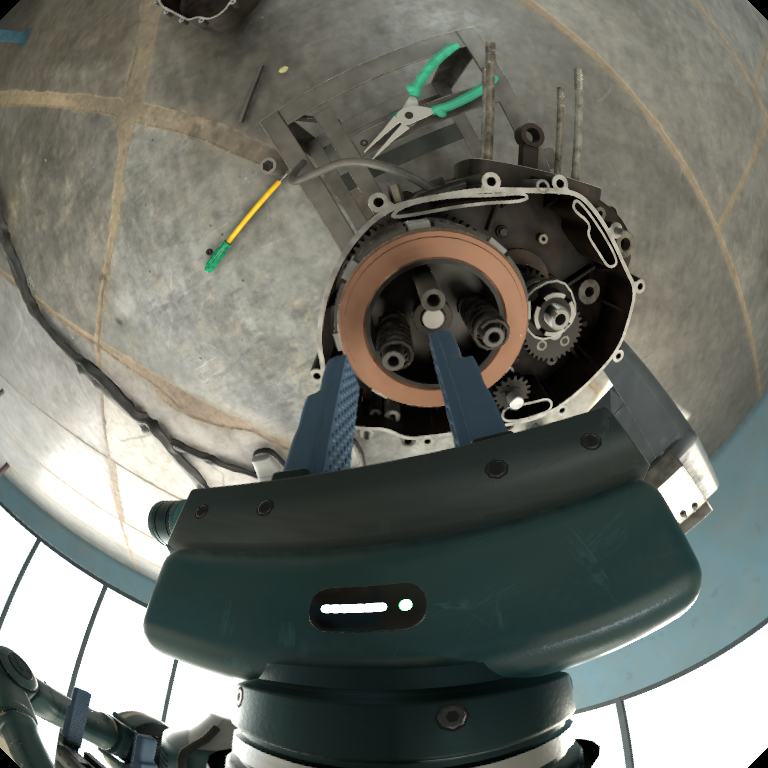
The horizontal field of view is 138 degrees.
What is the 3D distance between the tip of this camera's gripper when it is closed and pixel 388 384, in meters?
0.041

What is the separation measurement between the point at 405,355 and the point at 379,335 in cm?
1.8

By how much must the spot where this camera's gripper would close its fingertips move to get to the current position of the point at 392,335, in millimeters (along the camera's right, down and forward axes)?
(0, -13, 4)

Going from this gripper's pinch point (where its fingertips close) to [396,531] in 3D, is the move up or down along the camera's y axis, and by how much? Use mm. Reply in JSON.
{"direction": "down", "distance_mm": 37}

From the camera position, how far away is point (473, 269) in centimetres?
15.3

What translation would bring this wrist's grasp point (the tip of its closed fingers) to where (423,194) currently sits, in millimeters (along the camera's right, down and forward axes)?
(25, -129, 53)

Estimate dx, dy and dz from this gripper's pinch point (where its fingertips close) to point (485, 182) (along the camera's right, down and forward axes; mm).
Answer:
(59, -113, 10)

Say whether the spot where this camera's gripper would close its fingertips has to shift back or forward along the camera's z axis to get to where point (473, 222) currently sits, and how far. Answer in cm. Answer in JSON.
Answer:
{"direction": "forward", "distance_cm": 6.0}

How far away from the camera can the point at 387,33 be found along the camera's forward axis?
0.344 m

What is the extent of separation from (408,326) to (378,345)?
0.099 ft

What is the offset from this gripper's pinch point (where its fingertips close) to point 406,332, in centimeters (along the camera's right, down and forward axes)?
(0.8, -1.6, 1.1)

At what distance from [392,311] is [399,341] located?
4.0 cm

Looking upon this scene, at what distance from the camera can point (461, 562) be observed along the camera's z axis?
0.142ft

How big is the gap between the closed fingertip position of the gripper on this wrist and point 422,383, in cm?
4.6

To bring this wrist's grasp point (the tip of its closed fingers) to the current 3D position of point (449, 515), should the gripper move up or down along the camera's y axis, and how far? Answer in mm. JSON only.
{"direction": "down", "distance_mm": 34}

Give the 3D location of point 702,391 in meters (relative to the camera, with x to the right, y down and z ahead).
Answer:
(1.251, 0.029, 0.804)

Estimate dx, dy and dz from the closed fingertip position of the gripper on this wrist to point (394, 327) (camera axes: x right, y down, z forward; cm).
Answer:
(0.2, -1.9, 1.4)

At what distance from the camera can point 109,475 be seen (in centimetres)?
108.5

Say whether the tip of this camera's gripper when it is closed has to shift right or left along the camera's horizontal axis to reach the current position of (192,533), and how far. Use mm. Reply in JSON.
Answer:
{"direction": "left", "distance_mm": 51}

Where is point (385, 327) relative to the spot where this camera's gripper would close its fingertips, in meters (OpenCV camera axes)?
(-0.003, -0.019, 0.015)
